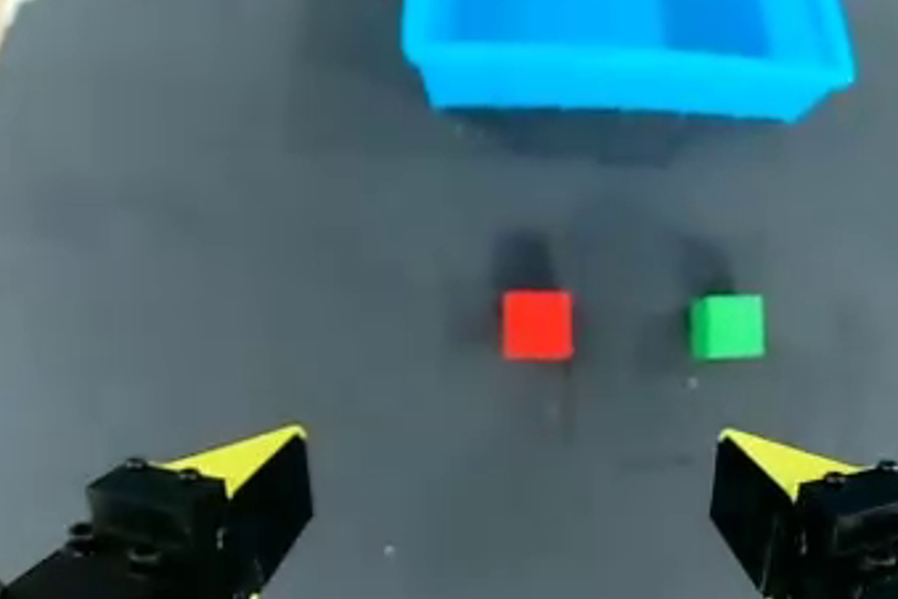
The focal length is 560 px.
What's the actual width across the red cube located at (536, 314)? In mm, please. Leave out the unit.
31
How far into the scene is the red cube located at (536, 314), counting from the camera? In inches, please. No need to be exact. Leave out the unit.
10
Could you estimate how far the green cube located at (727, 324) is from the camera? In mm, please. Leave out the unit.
261
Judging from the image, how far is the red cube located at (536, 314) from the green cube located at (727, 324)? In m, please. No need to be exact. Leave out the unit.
0.10
